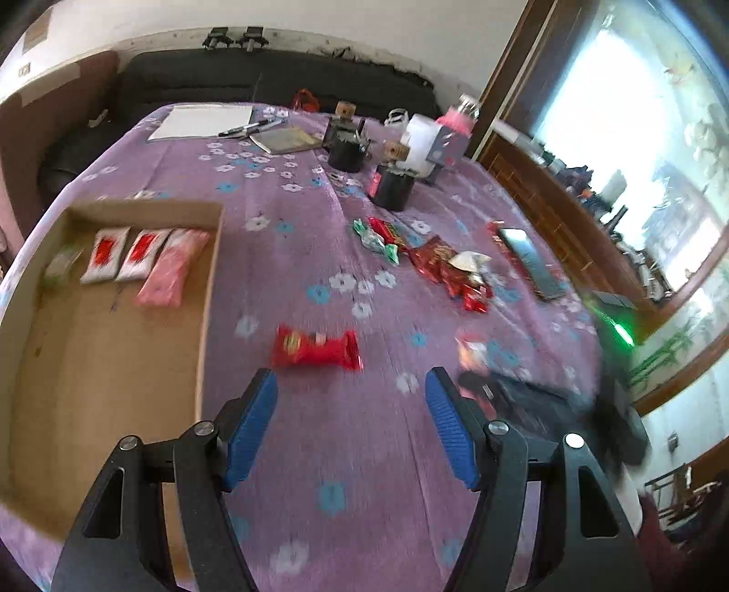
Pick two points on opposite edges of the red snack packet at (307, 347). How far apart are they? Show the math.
True size ≈ 6.3 cm
Opposite edges: (273, 346), (359, 350)
Apparent size = √((359 - 273)² + (350 - 346)²) = 86 px
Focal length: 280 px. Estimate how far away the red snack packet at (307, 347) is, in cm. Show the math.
Distance from the camera = focal length × true size / apparent size = 280 × 6.3 / 86 = 20.5 cm
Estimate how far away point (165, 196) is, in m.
0.248
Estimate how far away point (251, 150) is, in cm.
36.0
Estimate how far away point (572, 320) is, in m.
0.353
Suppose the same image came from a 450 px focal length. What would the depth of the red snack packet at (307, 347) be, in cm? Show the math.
Distance from the camera = focal length × true size / apparent size = 450 × 6.3 / 86 = 33.0 cm
